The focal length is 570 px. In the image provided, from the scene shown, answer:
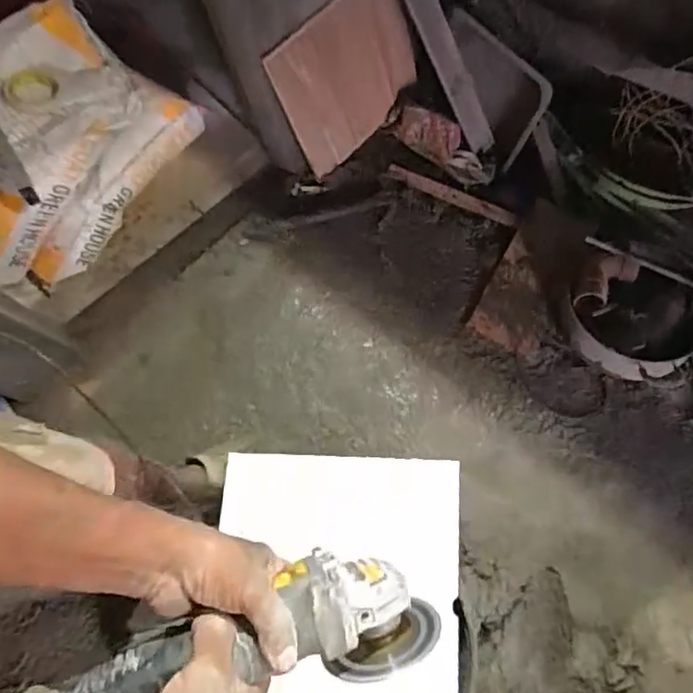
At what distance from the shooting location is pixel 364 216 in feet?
4.369

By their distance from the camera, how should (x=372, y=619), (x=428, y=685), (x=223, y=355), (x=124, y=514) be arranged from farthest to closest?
(x=223, y=355) > (x=428, y=685) > (x=372, y=619) > (x=124, y=514)

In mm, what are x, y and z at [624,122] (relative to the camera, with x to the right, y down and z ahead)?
(637, -513, 1219)

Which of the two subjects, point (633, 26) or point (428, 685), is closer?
point (428, 685)

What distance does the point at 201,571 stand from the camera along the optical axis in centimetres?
43.7

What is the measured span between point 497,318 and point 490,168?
37.3cm

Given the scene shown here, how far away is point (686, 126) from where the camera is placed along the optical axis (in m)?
1.134

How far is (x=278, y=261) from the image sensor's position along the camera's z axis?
1355 mm

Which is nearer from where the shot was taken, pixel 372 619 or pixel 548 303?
pixel 372 619

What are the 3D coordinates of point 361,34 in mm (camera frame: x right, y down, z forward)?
(34, -702, 1238)

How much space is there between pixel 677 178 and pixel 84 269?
1354mm

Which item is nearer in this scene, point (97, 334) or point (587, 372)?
point (587, 372)

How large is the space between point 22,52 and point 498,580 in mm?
1398

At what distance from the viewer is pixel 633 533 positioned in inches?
43.71

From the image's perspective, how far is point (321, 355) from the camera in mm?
1279

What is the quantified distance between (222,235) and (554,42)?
92.8 centimetres

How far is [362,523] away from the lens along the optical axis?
782 mm

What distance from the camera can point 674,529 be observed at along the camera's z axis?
3.595 feet

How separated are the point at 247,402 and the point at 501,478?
1.817ft

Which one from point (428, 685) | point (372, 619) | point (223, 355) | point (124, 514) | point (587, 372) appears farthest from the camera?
point (223, 355)

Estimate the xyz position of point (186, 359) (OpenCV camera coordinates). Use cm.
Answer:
(-36.0, 2.6, 134.3)

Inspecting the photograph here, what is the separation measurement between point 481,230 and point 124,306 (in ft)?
2.802

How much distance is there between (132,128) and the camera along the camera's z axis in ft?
4.131
